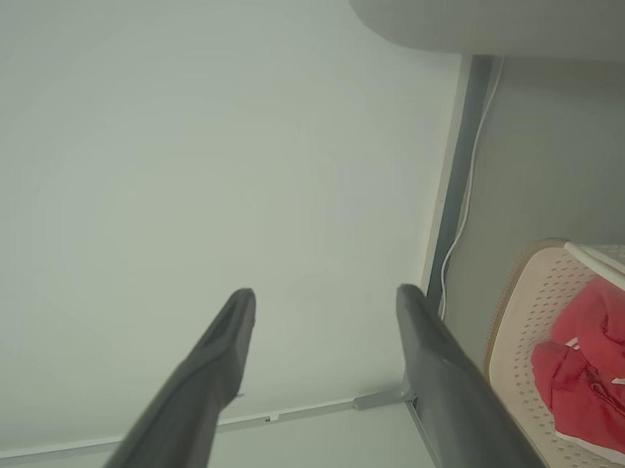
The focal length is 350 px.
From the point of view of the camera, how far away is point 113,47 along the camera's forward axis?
580 mm

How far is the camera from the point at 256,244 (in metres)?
0.759

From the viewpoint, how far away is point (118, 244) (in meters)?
0.698

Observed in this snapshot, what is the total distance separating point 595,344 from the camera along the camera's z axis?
330mm

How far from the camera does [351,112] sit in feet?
2.283

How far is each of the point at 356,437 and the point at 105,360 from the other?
70.9cm

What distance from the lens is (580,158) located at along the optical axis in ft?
1.662

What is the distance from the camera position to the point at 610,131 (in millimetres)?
460

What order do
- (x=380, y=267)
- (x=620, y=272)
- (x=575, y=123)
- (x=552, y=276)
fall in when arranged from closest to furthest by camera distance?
(x=620, y=272), (x=552, y=276), (x=575, y=123), (x=380, y=267)

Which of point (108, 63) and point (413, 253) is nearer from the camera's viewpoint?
point (108, 63)

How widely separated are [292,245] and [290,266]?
5.3 centimetres

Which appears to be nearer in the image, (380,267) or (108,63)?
(108,63)

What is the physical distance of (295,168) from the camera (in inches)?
28.11

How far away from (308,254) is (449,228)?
33.4cm

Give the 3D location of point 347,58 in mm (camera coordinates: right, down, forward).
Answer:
(63, -312, 658)

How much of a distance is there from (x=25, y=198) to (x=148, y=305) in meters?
0.291

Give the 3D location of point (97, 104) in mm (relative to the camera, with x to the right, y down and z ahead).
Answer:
(-351, -210, 604)

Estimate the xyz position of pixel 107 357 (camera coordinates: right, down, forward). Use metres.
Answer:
(-0.462, 0.279, 0.787)

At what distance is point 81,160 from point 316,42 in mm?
453

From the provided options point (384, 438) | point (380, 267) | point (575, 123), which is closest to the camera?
point (575, 123)

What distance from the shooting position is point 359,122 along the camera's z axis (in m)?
0.706

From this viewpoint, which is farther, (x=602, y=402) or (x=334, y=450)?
(x=334, y=450)

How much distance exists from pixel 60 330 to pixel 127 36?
58.6 cm
